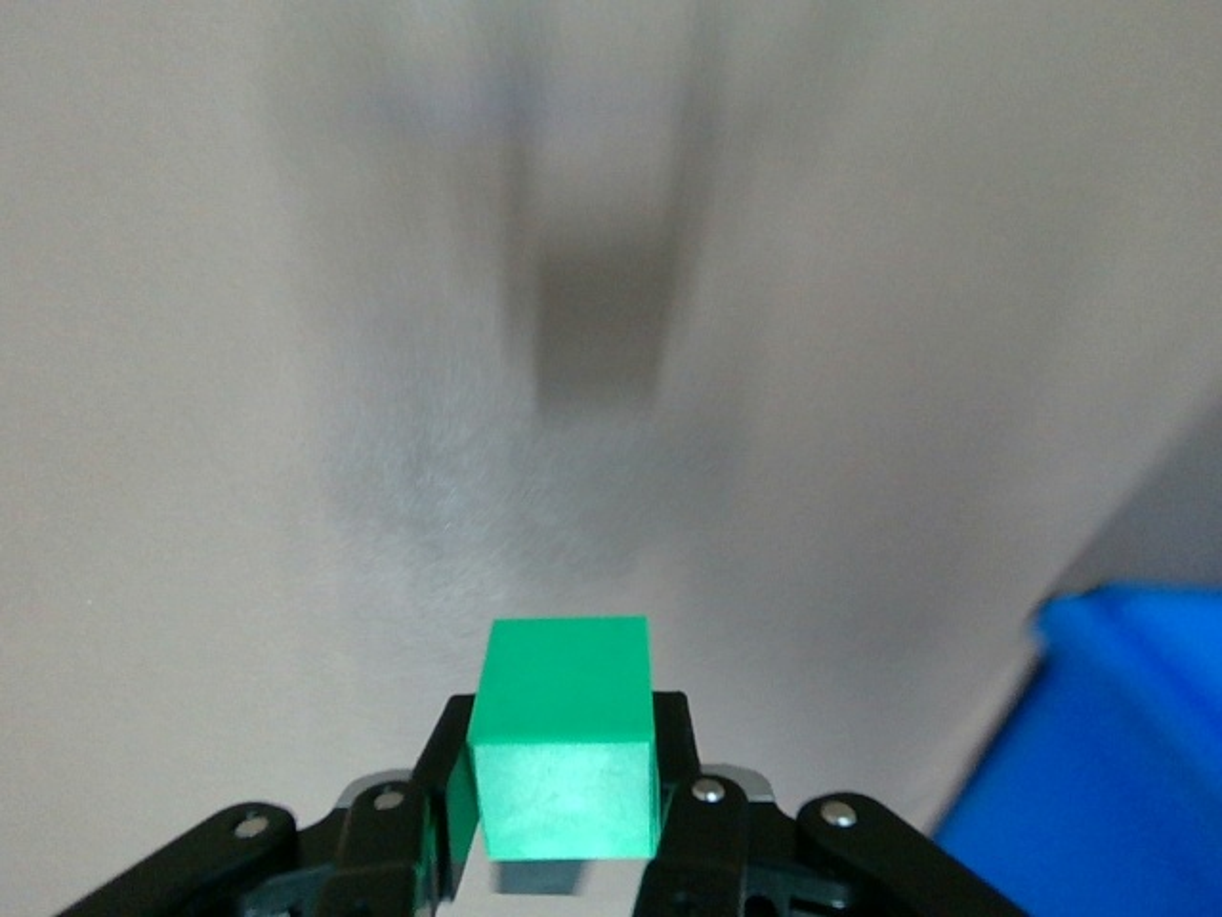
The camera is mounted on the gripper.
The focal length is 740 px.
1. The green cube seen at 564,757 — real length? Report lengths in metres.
About 0.049m, I think.
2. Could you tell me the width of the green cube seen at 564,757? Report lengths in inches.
It's about 1.3in across.
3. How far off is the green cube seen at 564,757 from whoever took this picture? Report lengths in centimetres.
Around 13.5cm.
